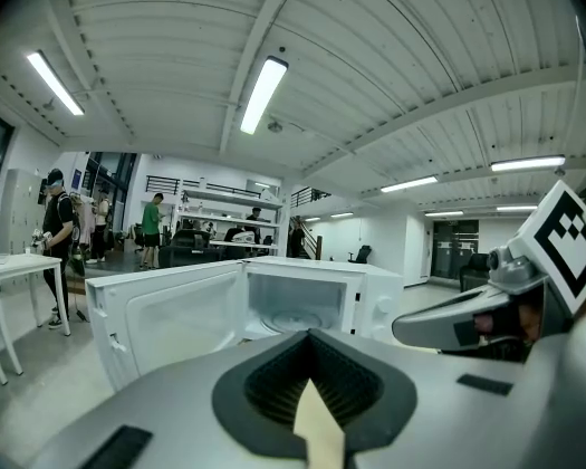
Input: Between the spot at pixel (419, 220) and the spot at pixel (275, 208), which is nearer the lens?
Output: The spot at pixel (275, 208) sits closer.
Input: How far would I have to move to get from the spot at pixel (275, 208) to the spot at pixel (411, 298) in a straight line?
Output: Estimated: 4.06 meters.
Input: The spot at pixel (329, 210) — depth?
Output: Its depth is about 5.54 meters.
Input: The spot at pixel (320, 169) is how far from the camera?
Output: Maybe 3.50 meters.
